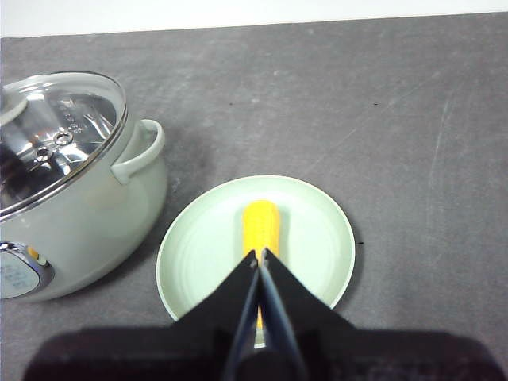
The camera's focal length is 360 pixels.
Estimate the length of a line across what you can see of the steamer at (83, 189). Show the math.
Physical size ≈ 25.0 cm
Edge pixels: (83, 71), (83, 287)
Size in pixels = 287 - 71 = 216 px
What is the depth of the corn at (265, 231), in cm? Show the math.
Physical size ≈ 3.6 cm
Edge pixels: (243, 231), (279, 231)
Size in pixels = 279 - 243 = 36 px
Depth = focal length × physical size / size in pixels = 360 × 3.6 / 36 = 36.0 cm
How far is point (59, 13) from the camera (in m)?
0.886
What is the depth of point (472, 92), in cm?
50.7
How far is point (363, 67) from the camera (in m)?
0.596
